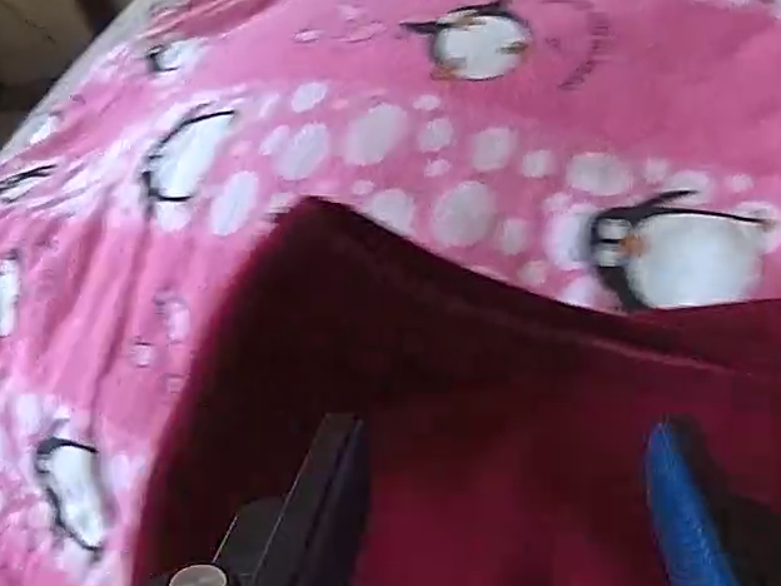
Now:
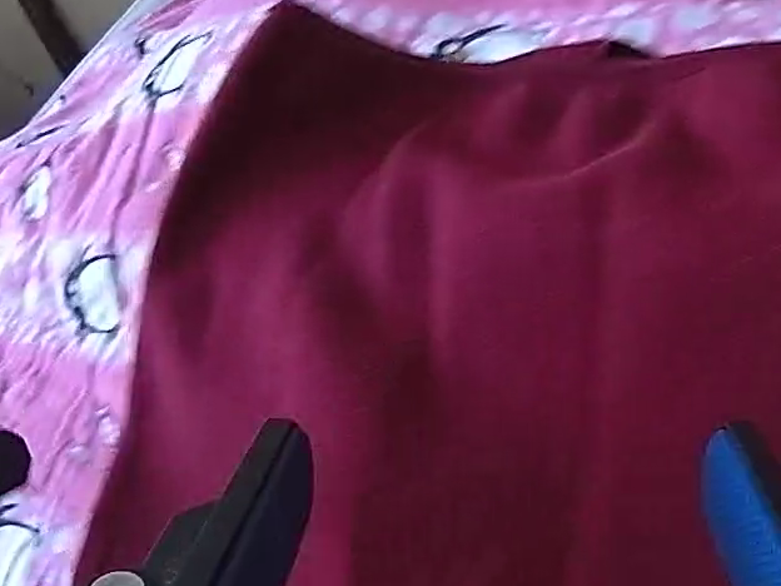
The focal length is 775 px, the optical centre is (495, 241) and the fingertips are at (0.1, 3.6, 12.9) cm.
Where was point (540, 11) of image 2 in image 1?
[748, 179]
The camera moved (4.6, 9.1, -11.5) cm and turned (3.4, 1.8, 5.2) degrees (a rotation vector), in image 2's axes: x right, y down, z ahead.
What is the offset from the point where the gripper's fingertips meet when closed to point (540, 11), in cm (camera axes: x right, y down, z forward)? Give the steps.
Match in image 1: (748, 179)
Lens distortion: small
Without the rotation = (748, 179) rotated by (-3.4, -1.8, -5.2) degrees = (716, 204)
Disparity in y = 204 - 11 = 193 px
Pixels from centre = 204 - 241 = -37 px
Depth = (focal length * move down - pixels from centre * move ahead) / disparity = (775 * 9.1 - (-37) * (-11.5)) / 193 = (7052.5 - 425.5) / 193 = 6627 / 193 = 34.3 cm
Right of the camera ~ 2.0 cm
Down from the camera ~ -10.5 cm
Offset = (right, down, depth) - fingertips = (2.0, -10.5, 34.3) - (0.1, 3.6, 12.9) = (1.9, -14.1, 21.4) cm
If I closed now, would that point be between the fingertips? no
